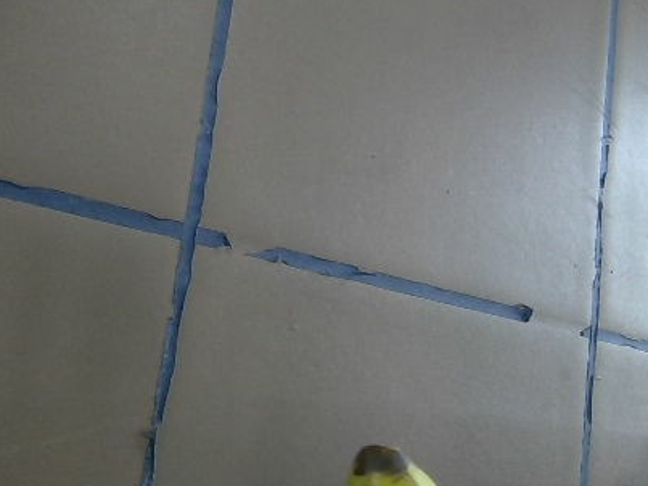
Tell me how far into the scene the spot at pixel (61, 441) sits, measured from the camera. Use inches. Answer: 14.1 in.
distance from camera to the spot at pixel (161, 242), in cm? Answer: Around 40.0 cm.
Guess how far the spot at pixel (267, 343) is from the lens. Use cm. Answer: Close to 43.9 cm.
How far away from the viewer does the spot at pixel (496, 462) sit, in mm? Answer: The depth is 559 mm.
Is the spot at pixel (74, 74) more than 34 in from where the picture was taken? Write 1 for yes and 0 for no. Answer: 0
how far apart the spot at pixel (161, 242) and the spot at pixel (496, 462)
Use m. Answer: Around 0.313 m, point to point.
